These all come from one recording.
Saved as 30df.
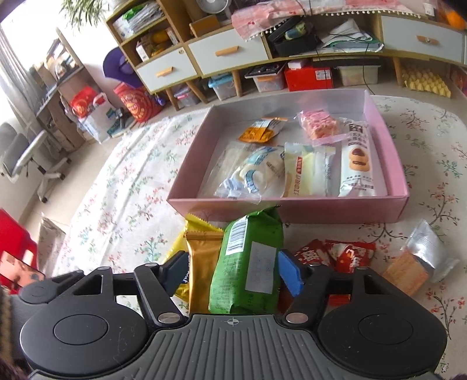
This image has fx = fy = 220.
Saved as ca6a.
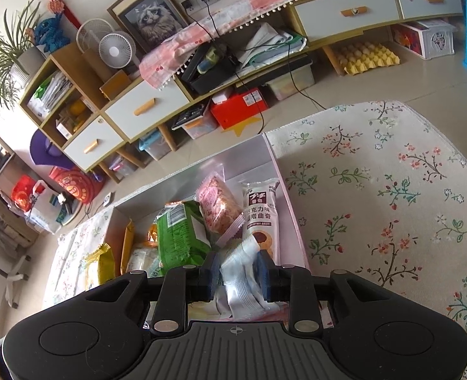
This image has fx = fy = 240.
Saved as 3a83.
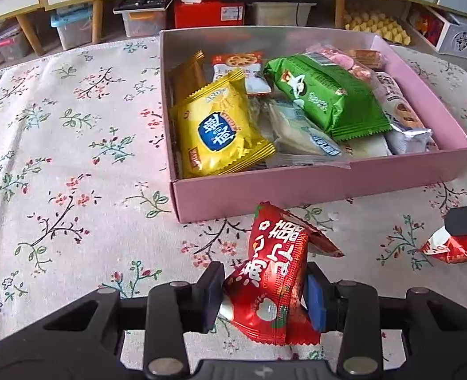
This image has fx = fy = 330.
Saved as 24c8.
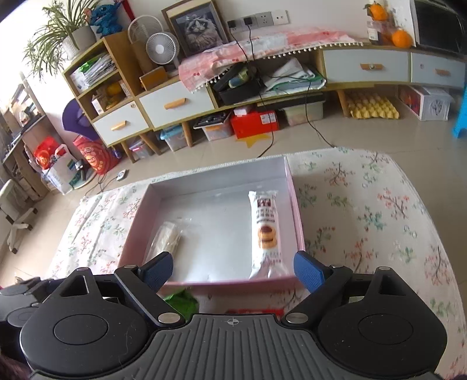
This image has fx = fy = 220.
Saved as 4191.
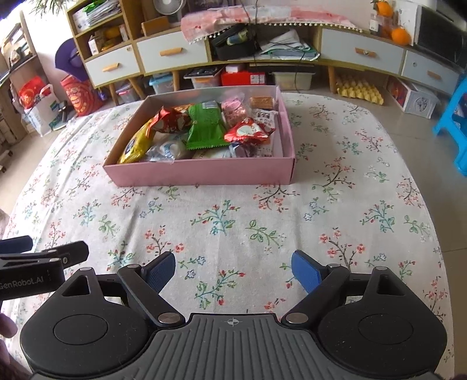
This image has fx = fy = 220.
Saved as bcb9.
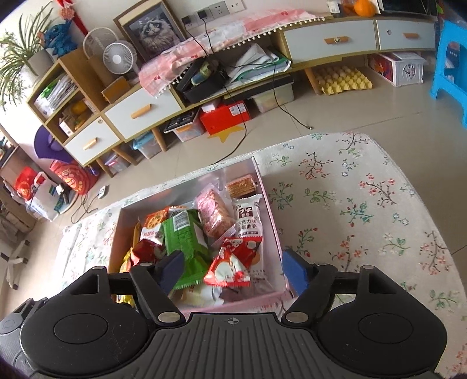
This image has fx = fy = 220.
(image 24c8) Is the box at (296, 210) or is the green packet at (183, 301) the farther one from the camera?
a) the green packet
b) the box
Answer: b
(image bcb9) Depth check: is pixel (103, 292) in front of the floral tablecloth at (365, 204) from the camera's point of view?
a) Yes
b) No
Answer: a
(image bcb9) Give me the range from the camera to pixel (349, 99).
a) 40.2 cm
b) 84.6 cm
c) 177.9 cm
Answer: b
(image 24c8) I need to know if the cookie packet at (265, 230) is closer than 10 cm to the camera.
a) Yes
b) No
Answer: b
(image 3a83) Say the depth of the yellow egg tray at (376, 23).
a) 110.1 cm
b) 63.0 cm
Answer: a
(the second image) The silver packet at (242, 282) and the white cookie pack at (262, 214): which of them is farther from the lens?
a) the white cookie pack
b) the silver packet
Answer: a
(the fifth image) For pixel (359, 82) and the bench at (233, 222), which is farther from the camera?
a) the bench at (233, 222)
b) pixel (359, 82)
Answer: b
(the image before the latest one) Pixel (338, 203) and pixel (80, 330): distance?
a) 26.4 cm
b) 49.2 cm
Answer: a
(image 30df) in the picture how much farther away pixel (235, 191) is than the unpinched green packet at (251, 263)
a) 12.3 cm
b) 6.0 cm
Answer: b
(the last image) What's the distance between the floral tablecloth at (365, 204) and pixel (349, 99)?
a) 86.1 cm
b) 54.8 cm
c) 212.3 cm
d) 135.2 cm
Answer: a
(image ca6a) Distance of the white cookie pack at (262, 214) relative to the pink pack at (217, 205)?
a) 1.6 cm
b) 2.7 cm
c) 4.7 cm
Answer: c
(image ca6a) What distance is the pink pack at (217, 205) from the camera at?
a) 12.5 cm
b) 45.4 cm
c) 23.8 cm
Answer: c
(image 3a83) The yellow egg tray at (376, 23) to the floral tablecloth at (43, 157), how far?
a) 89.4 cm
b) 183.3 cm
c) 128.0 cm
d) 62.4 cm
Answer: c
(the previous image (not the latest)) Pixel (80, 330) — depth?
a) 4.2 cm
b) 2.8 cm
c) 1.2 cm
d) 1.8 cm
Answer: a
